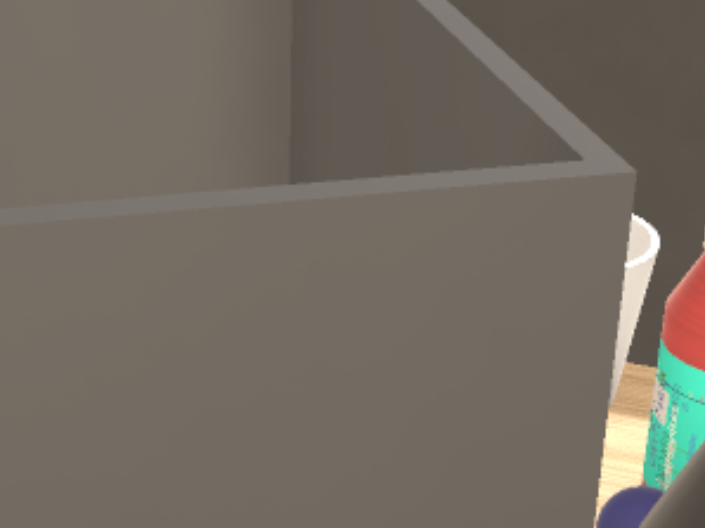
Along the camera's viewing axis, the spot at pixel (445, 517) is 36.6 cm out.
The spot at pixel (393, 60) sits 47.9 cm from the camera.
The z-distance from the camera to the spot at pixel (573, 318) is 35.1 cm.
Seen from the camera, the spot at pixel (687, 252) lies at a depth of 102.9 cm.
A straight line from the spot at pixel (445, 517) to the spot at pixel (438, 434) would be 2.4 cm long.
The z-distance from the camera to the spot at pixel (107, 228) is 31.1 cm.
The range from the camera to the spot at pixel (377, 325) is 33.8 cm.
